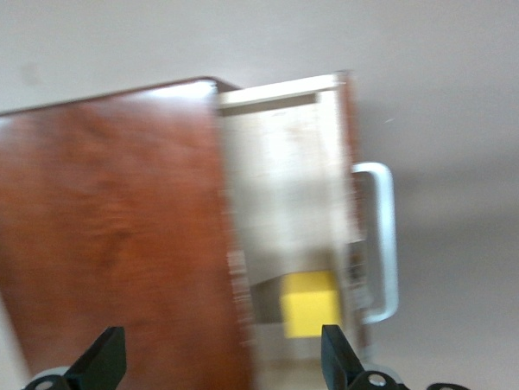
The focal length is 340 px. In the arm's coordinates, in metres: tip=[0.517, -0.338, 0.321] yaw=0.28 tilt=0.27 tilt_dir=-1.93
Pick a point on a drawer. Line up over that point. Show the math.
Drawer: at (286, 199)
Where the gripper would land: (264, 217)
Gap right in the image ≈ 0.021 m
Gap up in the image ≈ 0.020 m
Image right, in the arm's axes = (cos(yaw), sin(yaw)) = (cos(0.28), sin(0.28)) = (0.961, 0.276)
Image up, in the arm's axes = (-sin(yaw), cos(yaw)) = (-0.276, 0.961)
Move = gap right × image right + gap up × image up = 0.021 × (0.961, 0.276) + 0.020 × (-0.276, 0.961) = (0.015, 0.025) m
New position = tip + move = (0.517, -0.338) + (0.015, 0.025) = (0.532, -0.313) m
Length of the move = √(0.015² + 0.025²) = 0.029 m
Already lined up (within 0.02 m)? 0.029 ≥ 0.02, so no
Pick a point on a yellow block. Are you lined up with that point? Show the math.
Yellow block: at (311, 303)
Where the gripper would land: (264, 217)
Gap right in the image ≈ 0.047 m
Gap up in the image ≈ -0.059 m
Image right, in the arm's axes = (cos(yaw), sin(yaw)) = (cos(0.28), sin(0.28)) = (0.961, 0.276)
Image up, in the arm's axes = (-sin(yaw), cos(yaw)) = (-0.276, 0.961)
Move = gap right × image right + gap up × image up = 0.047 × (0.961, 0.276) + (-0.059) × (-0.276, 0.961) = (0.061, -0.044) m
New position = tip + move = (0.517, -0.338) + (0.061, -0.044) = (0.578, -0.382) m
Length of the move = √(0.061² + (-0.044)²) = 0.075 m
Lined up (within 0.02 m)? 0.075 ≥ 0.02, so no
